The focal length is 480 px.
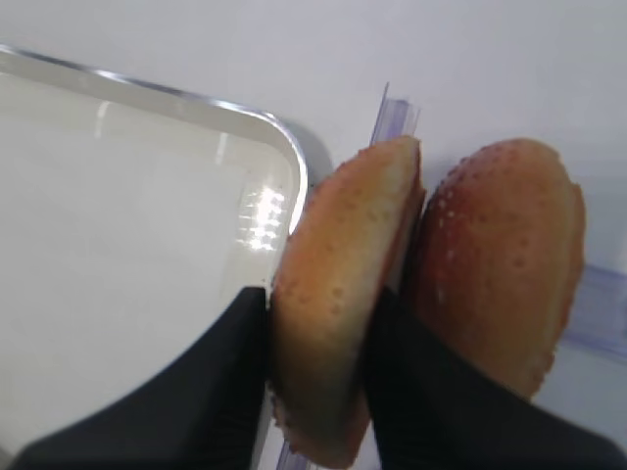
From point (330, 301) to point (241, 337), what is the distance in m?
0.019

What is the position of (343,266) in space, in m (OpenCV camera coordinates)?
(0.006, 0.010, 0.101)

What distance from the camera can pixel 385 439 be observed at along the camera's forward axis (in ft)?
0.314

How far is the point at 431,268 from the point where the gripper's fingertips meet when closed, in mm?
37

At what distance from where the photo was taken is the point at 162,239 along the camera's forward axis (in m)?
0.233

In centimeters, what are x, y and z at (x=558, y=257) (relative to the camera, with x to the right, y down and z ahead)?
(5.9, 0.9, 11.7)

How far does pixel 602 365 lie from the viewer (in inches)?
7.94

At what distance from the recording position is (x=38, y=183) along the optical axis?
24.4 cm

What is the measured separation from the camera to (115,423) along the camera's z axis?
0.062 m

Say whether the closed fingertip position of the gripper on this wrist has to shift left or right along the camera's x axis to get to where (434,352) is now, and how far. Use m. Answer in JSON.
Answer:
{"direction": "right", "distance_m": 0.022}

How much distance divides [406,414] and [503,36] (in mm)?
182

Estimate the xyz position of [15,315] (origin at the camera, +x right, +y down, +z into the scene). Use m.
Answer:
(-0.154, 0.049, 0.247)

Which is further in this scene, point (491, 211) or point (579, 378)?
point (579, 378)

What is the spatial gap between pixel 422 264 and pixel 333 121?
0.337ft

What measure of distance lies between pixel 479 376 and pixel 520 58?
0.169m

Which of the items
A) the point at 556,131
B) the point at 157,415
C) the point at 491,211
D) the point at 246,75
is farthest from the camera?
the point at 246,75

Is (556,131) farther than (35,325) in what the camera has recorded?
No

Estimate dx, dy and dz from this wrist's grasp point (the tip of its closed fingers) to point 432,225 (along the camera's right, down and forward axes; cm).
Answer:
(3.5, -2.3, 1.8)

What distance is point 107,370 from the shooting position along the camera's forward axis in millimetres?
239

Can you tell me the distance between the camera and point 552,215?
0.120 m

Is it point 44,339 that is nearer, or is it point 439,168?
point 439,168

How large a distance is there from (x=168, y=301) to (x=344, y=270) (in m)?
0.157

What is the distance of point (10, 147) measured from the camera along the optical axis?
9.69 inches

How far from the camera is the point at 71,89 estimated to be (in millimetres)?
237

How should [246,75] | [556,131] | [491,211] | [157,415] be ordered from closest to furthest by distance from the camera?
1. [157,415]
2. [491,211]
3. [556,131]
4. [246,75]

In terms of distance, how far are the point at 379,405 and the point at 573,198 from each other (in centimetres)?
7.3

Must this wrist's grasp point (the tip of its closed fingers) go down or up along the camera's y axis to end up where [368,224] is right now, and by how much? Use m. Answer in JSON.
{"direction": "up", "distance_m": 0.024}
